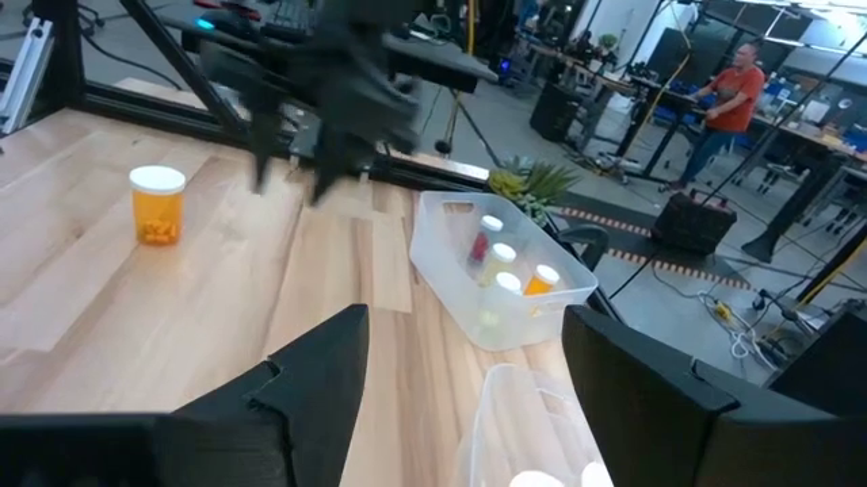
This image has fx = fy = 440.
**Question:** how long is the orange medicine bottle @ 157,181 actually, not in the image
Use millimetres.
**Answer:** 74

